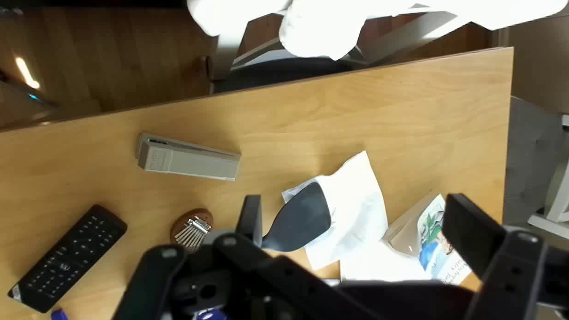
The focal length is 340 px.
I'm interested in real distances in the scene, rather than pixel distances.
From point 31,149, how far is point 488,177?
0.753 m

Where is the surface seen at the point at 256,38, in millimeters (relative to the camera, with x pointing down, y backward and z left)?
(-415, -1170, 95)

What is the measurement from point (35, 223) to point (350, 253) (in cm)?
48.2

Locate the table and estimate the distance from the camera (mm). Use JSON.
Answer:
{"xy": [297, 123], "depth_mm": 521}

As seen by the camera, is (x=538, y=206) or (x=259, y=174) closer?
(x=259, y=174)

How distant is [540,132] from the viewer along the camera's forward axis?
1.157m

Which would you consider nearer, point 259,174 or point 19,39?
point 259,174

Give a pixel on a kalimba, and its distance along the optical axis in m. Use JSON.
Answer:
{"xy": [193, 228], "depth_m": 0.498}

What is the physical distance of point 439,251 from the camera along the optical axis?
63.0cm

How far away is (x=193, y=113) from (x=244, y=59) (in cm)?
21.1

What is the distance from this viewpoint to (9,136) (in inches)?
16.69

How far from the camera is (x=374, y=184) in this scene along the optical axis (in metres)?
0.586

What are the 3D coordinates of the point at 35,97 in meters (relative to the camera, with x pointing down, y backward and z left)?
(-0.191, -1.055, 0.760)

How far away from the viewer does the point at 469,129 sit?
61.4 cm

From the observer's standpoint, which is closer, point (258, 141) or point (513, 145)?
point (258, 141)

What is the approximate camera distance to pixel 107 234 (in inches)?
18.09

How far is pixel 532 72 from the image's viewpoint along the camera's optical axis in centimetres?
140.3

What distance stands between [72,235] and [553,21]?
166.9 centimetres

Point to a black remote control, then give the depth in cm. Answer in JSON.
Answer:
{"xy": [68, 258], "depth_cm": 45.4}

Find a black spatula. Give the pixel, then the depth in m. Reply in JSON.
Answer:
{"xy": [303, 220], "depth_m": 0.548}

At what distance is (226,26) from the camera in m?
0.413
